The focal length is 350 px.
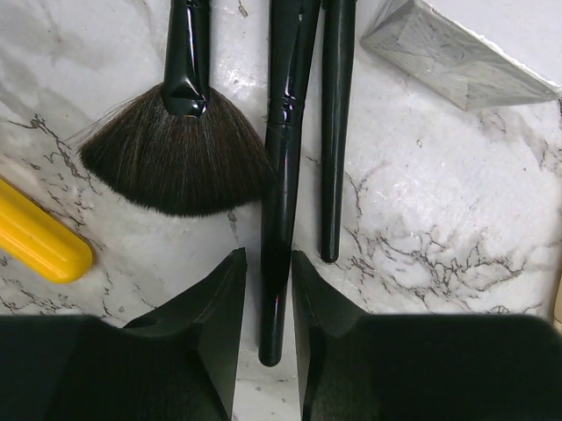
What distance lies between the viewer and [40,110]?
13.1 centimetres

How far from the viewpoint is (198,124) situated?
128mm

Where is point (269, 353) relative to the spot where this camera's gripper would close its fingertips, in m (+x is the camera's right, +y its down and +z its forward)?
(0.000, 0.044, 0.006)

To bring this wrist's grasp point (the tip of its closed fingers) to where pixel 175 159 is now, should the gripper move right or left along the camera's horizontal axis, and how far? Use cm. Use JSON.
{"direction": "left", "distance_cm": 3.4}

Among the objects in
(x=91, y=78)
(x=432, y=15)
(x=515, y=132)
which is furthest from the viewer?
(x=515, y=132)

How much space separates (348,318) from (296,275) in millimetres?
41

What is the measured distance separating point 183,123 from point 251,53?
0.039 meters

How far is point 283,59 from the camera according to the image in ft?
0.412

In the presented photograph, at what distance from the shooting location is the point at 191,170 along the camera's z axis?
13.1 centimetres

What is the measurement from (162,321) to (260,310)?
0.089 metres

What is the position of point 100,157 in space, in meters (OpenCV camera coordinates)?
(-0.071, -0.022, 0.133)

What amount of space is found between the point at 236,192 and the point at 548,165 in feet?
0.471

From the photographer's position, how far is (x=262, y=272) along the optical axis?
15.0 cm

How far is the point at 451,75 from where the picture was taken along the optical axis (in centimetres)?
12.3

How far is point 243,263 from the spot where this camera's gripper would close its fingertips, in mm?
15

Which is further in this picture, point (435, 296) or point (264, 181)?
point (435, 296)

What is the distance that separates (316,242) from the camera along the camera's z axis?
155 mm

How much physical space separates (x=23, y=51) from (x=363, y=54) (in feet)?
0.425

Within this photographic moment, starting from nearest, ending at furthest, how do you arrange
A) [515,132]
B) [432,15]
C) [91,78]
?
[432,15], [91,78], [515,132]

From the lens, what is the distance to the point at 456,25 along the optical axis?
95 mm

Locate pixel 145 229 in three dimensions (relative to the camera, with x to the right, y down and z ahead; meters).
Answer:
(-0.059, 0.006, 0.146)

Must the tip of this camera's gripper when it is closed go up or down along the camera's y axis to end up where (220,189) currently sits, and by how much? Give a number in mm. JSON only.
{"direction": "up", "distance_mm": 29}

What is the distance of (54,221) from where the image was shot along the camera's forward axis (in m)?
0.136

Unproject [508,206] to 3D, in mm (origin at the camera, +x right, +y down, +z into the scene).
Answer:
(106, -4, 161)

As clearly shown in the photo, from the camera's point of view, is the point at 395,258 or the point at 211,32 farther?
the point at 395,258

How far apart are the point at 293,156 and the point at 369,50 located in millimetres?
53

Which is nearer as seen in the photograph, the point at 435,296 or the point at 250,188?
the point at 250,188
